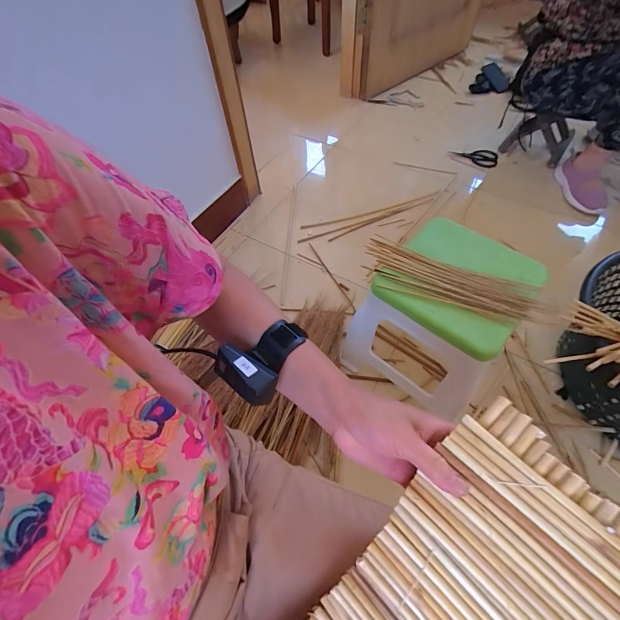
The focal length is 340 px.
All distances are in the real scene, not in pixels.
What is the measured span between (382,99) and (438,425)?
188.1 cm

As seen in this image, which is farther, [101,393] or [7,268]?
[101,393]

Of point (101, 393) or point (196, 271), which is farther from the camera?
point (196, 271)

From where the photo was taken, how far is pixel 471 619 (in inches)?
9.92

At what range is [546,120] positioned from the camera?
3.880 ft

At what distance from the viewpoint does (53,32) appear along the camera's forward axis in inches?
34.43

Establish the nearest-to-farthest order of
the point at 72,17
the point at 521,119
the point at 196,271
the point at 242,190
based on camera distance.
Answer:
the point at 196,271, the point at 72,17, the point at 242,190, the point at 521,119

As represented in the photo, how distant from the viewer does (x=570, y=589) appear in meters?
0.234

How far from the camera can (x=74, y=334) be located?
0.175 meters

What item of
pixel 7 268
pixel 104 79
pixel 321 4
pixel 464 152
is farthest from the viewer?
pixel 321 4

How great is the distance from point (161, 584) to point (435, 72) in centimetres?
236.4

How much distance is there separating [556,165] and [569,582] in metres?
1.527

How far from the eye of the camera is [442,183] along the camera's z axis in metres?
1.319

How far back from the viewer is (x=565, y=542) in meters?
0.239

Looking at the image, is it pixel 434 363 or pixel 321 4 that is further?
pixel 321 4

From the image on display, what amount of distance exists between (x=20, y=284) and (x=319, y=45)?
2846 millimetres

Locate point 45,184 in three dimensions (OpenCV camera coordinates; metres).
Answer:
(-0.124, -0.058, 0.157)

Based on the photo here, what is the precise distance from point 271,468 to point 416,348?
0.594 meters

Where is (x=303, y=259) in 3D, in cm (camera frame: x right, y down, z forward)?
(-2.0, -16.8, 112.1)

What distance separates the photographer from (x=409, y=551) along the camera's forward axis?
27.6 centimetres

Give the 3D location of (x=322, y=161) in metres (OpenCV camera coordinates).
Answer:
(0.059, -0.694, 1.580)

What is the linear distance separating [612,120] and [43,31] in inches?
62.15

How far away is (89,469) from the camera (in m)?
0.183
